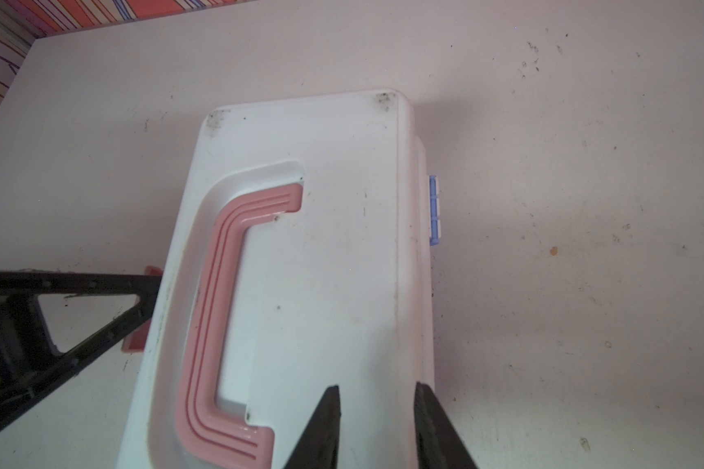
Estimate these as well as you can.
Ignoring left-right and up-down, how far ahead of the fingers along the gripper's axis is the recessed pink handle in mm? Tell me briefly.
Around 13 mm to go.
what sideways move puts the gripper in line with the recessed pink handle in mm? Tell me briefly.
About 63 mm left, I think.
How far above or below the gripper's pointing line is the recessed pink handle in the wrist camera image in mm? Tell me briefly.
Estimate: 47 mm down.
